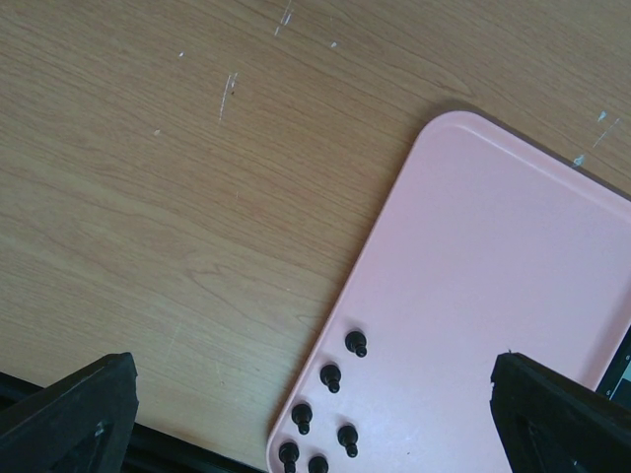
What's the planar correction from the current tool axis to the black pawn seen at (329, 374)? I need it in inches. right by 0.5in, then down by 5.4in
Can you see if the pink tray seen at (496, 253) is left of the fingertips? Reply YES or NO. NO
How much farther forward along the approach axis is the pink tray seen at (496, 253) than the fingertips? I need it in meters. 0.190m
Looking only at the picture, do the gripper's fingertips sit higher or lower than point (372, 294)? lower
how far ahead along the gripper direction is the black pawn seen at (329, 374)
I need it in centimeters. 14.2cm
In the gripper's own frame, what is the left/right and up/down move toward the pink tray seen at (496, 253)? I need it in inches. right by 5.5in, then down by 2.5in
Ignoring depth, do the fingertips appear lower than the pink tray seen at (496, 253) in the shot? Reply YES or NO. YES
